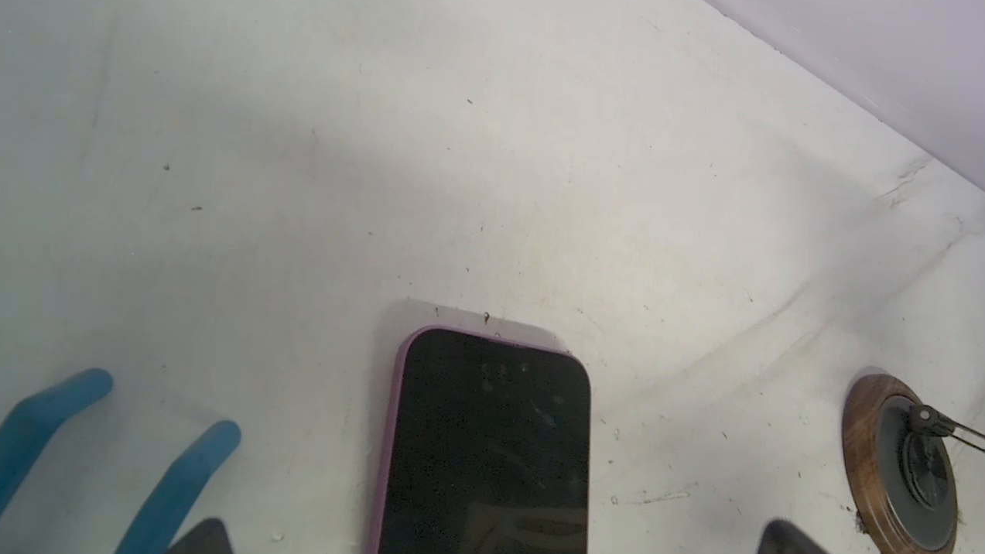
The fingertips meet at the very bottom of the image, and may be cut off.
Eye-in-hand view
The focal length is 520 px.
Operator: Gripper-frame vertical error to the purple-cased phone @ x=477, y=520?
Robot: 0.050 meters down.
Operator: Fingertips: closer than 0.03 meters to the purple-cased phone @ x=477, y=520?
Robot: Nope.
